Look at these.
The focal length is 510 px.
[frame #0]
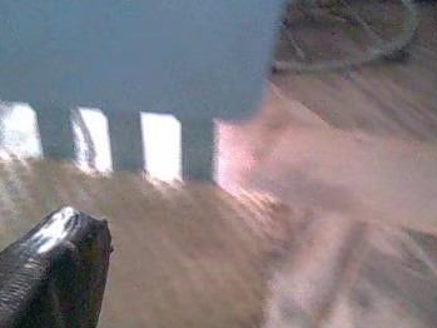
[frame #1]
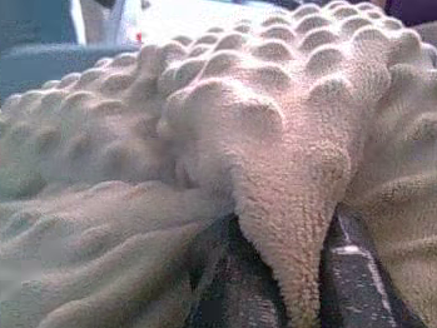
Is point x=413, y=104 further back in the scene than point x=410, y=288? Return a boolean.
true
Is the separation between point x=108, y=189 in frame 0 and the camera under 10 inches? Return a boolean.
false
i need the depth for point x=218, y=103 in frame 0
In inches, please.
23.2
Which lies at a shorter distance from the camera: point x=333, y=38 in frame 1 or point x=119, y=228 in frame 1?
point x=119, y=228 in frame 1
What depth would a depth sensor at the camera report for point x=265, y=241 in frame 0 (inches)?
20.6
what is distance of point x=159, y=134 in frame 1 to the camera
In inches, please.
5.3
